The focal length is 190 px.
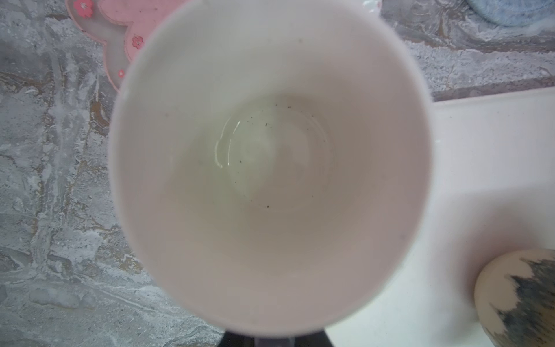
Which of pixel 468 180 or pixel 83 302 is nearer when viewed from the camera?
pixel 468 180

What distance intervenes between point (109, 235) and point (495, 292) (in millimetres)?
350

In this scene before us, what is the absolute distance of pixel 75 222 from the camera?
0.639 feet

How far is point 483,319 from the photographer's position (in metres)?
0.168

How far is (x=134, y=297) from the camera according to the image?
0.202m

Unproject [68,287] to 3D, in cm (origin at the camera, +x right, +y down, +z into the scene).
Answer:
(-21.5, 11.4, 20.2)

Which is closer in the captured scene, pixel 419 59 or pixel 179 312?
pixel 419 59

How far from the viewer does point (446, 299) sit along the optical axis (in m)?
0.194

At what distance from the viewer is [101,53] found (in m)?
0.178

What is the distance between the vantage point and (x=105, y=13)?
0.174 m

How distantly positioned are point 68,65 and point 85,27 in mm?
36

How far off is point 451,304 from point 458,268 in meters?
0.036

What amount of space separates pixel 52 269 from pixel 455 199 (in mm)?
406

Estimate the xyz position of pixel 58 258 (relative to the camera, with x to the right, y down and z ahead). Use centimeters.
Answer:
(-22.2, 8.5, 19.9)

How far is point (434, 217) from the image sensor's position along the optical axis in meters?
0.186

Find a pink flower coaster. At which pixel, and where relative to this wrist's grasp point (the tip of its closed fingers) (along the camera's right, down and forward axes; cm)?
(99, 29), offset (-15.8, -16.9, 8.1)

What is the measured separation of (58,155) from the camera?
0.188 meters
